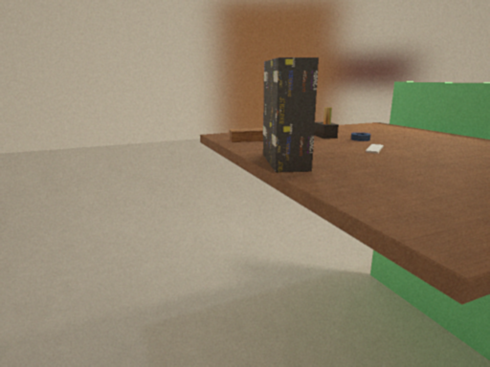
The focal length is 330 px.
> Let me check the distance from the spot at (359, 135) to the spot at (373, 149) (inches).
6 inches
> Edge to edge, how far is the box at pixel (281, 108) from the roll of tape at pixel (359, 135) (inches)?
11 inches
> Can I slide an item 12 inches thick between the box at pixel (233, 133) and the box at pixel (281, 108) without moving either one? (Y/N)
N
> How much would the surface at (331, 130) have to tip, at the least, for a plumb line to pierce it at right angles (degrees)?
90 degrees
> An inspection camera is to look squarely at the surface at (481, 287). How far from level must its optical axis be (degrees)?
0 degrees
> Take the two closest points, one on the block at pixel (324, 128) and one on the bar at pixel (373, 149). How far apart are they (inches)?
6 inches
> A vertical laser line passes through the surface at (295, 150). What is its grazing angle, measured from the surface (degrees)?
0 degrees
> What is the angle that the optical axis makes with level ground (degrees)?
18 degrees
